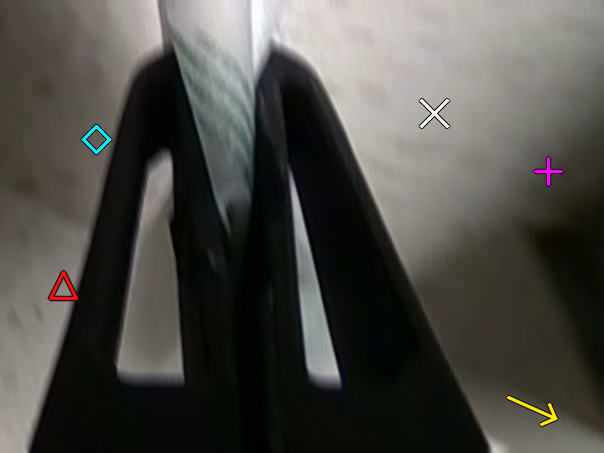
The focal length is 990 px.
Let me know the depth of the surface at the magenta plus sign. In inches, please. about 7.3 in
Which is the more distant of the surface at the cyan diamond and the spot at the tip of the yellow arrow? the spot at the tip of the yellow arrow
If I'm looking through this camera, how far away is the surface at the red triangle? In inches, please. about 7.2 in
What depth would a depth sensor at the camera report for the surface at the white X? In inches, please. about 6.9 in
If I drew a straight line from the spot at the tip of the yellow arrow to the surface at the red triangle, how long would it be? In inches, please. about 4.3 in
